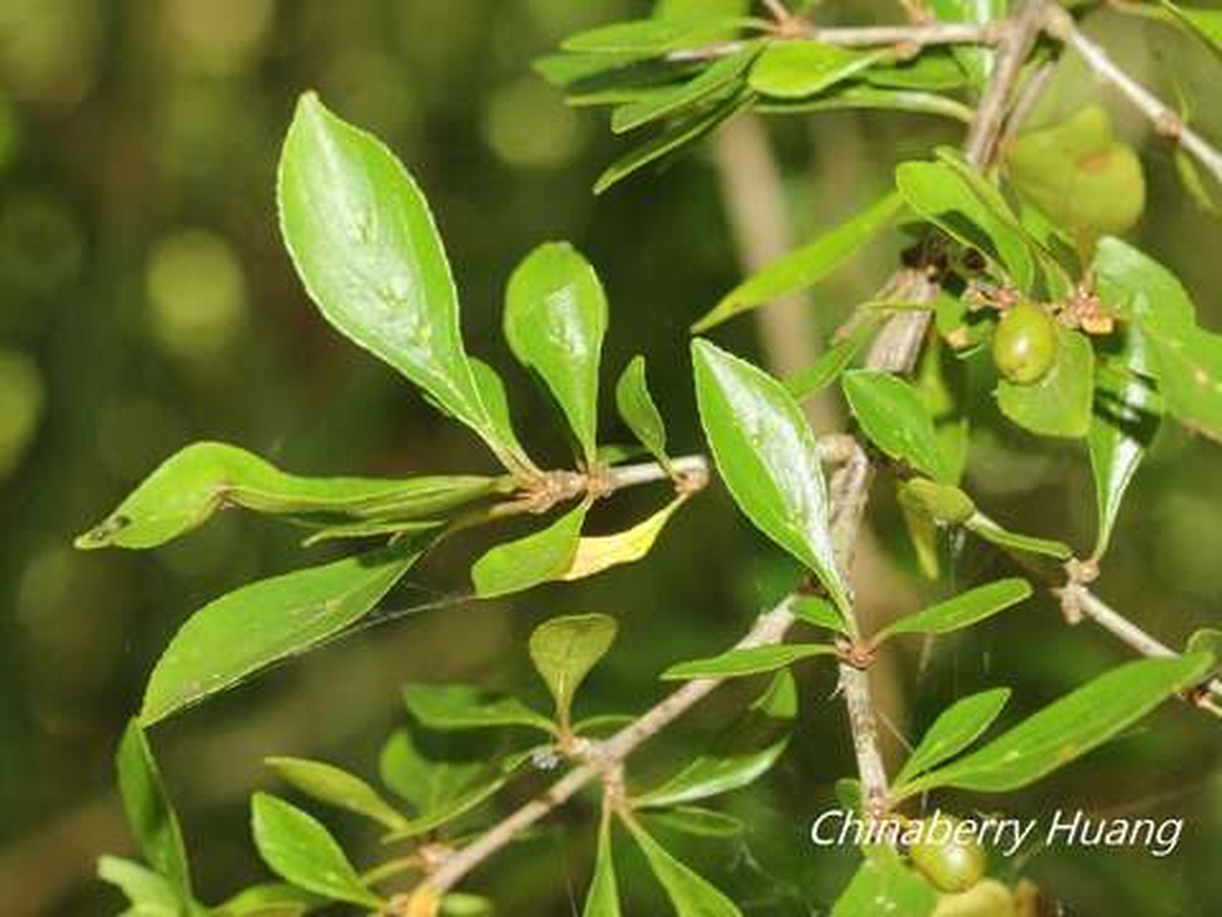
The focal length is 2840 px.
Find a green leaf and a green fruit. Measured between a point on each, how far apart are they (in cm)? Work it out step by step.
Green leaf: pixel (266, 490), depth ≈ 25.4 cm
Green fruit: pixel (1024, 345), depth ≈ 24.4 cm
Offset across the image ≈ 6.8 cm
Depth offset = 25.4 - 24.4 = 1.0 cm
Straight-line distance = sqrt(offset across the image^2 + depth offset^2) = sqrt(6.8^2 + 1.0^2) = 6.9 cm
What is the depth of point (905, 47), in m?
0.293
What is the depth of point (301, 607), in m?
0.256
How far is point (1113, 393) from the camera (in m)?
0.274
